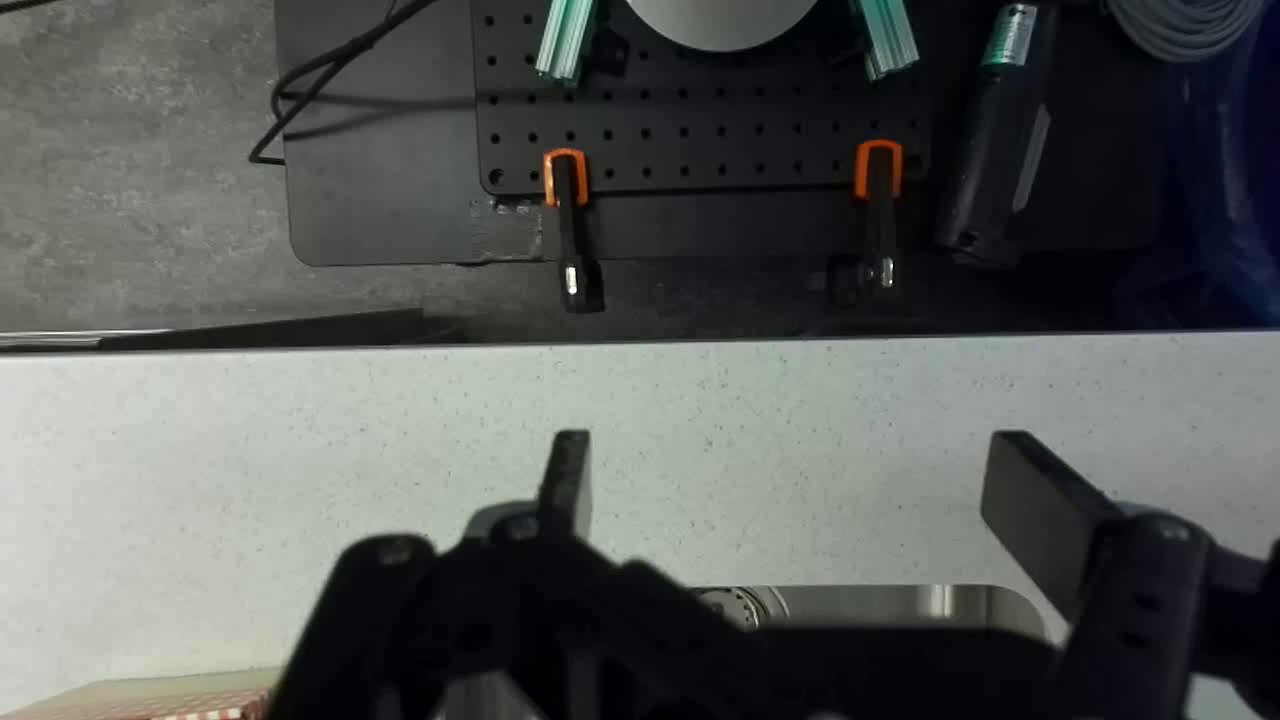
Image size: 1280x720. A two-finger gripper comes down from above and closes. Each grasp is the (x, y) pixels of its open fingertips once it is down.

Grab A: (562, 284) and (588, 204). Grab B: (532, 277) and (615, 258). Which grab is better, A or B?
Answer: B

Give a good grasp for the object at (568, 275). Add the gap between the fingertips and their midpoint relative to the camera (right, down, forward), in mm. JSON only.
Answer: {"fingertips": [[547, 237], [594, 229]], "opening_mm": 33, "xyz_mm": [-49, -87, 499]}

